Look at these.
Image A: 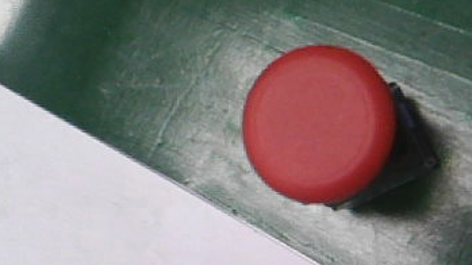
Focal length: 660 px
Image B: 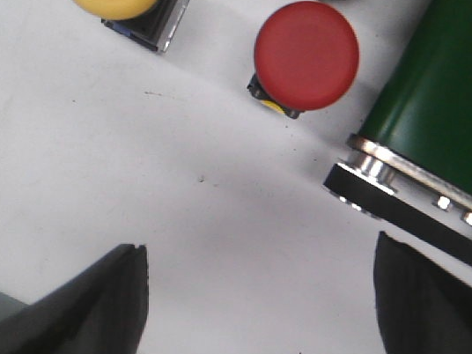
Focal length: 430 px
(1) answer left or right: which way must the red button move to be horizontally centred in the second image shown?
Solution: left
